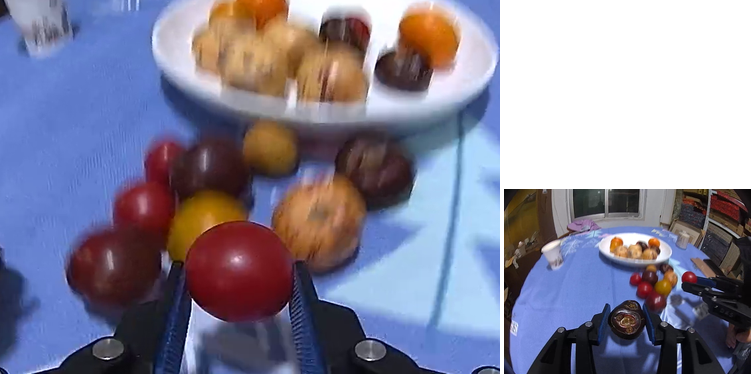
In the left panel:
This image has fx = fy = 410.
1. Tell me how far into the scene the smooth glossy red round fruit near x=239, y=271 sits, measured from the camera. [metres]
0.105 metres
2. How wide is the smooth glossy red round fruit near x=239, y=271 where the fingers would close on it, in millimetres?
31 millimetres
